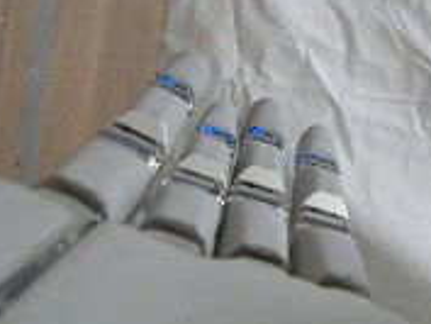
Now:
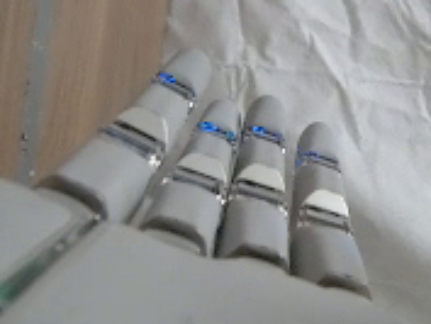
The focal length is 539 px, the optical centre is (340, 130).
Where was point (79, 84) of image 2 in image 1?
[74, 105]
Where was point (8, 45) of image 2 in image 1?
[5, 73]
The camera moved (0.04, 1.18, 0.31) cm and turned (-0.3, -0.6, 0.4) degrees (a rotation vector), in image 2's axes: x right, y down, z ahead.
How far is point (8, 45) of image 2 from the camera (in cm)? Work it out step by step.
Same point in image 1: (5, 73)
Lens distortion: small, but non-square pixels can throw off triangulation
Depth by eye: about 25.2 cm
